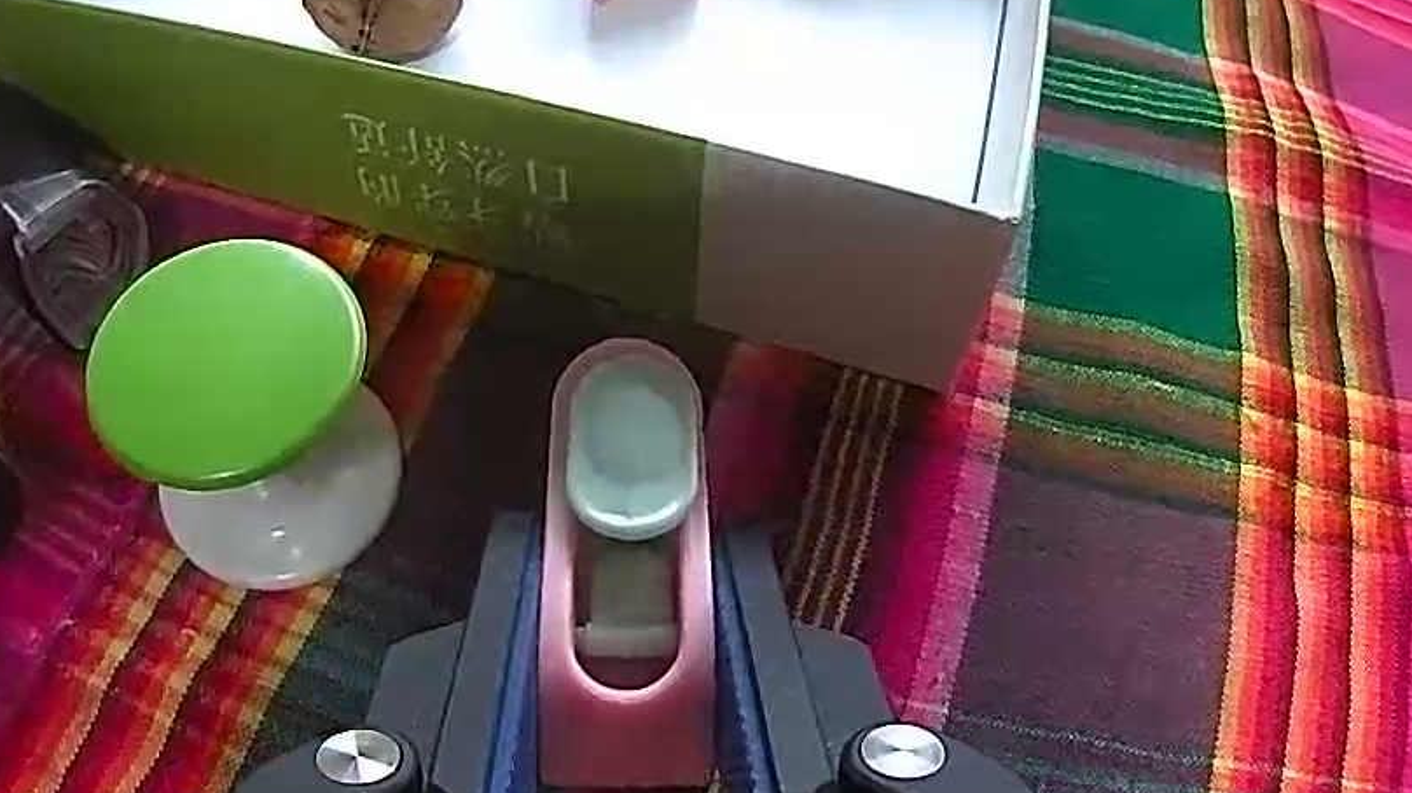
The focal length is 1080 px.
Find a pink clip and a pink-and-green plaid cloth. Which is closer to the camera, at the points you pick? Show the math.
Pink clip: pixel (643, 720), depth ≈ 10.1 cm
Pink-and-green plaid cloth: pixel (1391, 460), depth ≈ 13.3 cm
Compare the depths: 10.1 < 13.3
Closer to the camera: pink clip
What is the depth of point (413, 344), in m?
0.152
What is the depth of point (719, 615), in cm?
10.2
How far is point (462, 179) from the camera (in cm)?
14.4
